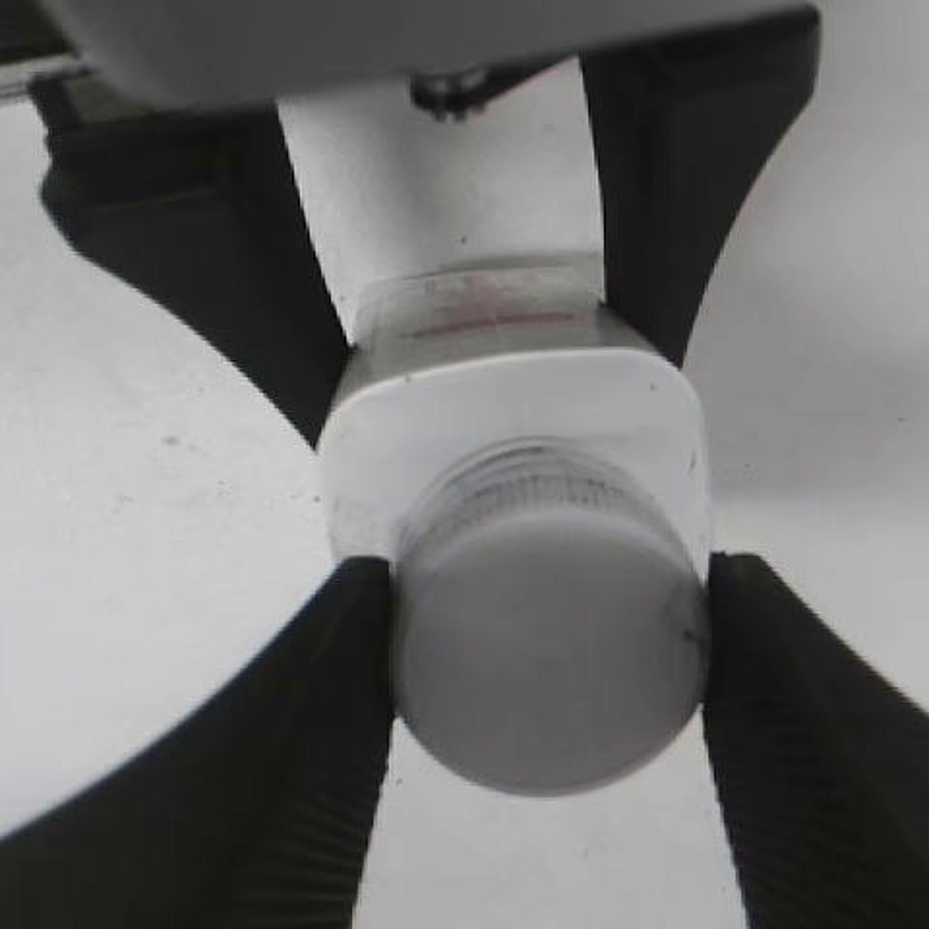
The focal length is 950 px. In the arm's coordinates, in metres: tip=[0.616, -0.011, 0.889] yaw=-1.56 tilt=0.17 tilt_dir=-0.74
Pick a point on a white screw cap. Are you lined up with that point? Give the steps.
White screw cap: at (542, 668)
Where the gripper would land: (552, 628)
Gap right in the image ≈ -0.002 m
Gap up in the image ≈ -0.001 m
Image right, in the arm's axes = (cos(yaw), sin(yaw)) = (cos(-1.56), sin(-1.56)) = (0.011, -1.000)
Image up, in the arm's axes = (-sin(yaw), cos(yaw)) = (1.000, 0.011)
Move = gap right × image right + gap up × image up = -0.002 × (0.011, -1.000) + (-0.001) × (1.000, 0.011) = (-0.001, 0.002) m
Goal = tip + move = (0.616, -0.011) + (-0.001, 0.002) = (0.615, -0.009) m
Distance to move = √((-0.001)² + 0.002²) = 0.002 m
Lined up (within 0.02 m)? 0.002 < 0.02, so yes
